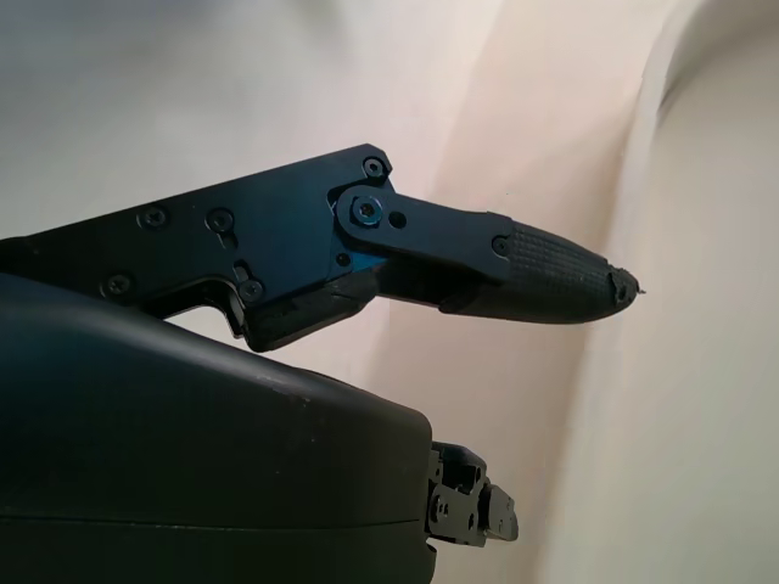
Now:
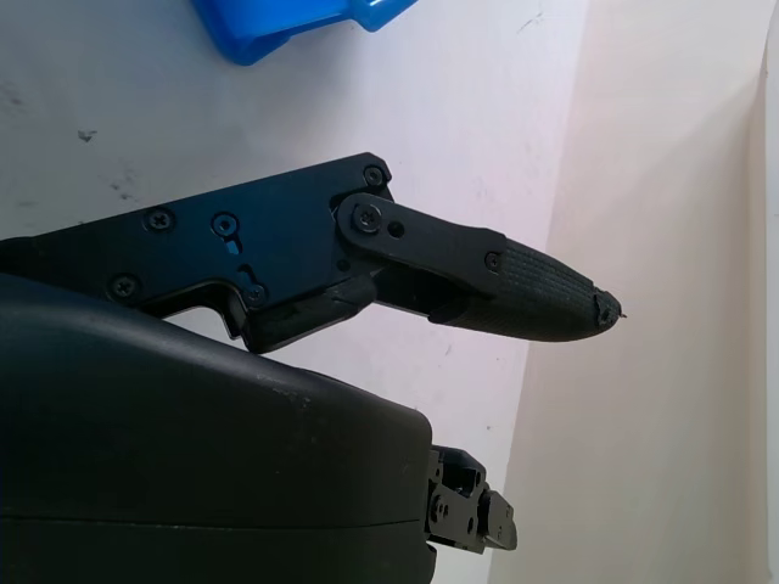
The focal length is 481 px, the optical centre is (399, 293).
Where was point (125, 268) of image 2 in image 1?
on the gripper
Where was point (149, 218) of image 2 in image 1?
on the gripper
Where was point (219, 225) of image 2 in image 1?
on the gripper
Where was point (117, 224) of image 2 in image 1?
on the gripper
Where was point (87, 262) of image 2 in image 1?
on the gripper
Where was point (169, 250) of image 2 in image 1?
on the gripper
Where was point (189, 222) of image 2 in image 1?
on the gripper
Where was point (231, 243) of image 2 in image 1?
on the gripper
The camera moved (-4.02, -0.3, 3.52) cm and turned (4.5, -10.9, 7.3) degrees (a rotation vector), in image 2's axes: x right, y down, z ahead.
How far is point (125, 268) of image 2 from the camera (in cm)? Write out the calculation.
Match in image 1: it moves with the camera, so can't triangulate
Depth by eye ≈ 6.9 cm
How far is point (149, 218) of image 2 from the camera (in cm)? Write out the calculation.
Match in image 1: it moves with the camera, so can't triangulate
Depth by eye ≈ 7.1 cm
